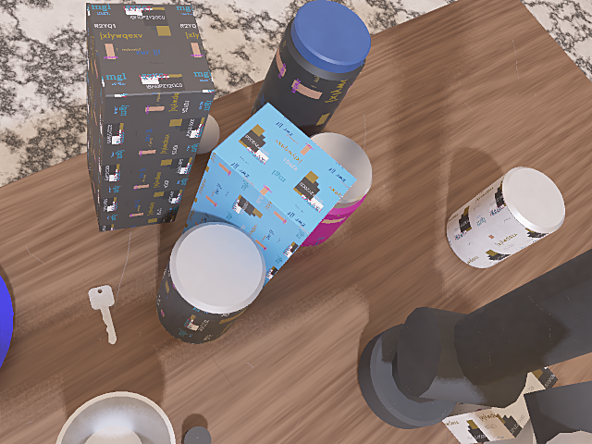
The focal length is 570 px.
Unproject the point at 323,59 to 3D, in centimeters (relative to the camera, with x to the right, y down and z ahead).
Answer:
(2.4, -14.1, 49.4)

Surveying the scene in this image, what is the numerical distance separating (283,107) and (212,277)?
0.694 feet

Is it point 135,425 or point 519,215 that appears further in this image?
point 519,215

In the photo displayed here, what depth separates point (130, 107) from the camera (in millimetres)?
360

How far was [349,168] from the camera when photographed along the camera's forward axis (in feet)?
1.680

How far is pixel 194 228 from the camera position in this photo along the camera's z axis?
437mm

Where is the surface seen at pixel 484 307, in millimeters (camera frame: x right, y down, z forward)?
(138, 63, 416)

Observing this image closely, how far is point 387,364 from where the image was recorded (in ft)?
1.708

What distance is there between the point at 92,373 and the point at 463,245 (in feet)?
1.296

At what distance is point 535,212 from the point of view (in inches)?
21.83

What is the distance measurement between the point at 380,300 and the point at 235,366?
0.168 m

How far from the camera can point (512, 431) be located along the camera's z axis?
1.579ft

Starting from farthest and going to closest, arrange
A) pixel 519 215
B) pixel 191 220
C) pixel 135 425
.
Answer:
pixel 519 215 → pixel 191 220 → pixel 135 425

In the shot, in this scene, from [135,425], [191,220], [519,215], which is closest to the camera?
[135,425]

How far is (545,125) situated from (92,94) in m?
0.616

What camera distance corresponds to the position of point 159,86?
1.170ft

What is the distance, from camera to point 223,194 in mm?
436

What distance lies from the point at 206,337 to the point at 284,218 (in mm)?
145

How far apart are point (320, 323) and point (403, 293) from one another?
0.336 ft

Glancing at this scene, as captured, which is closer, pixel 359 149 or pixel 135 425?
pixel 135 425

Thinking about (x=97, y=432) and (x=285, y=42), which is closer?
(x=97, y=432)

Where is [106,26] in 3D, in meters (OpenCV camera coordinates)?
(-0.121, -0.125, 0.363)

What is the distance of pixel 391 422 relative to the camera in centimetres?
52.2
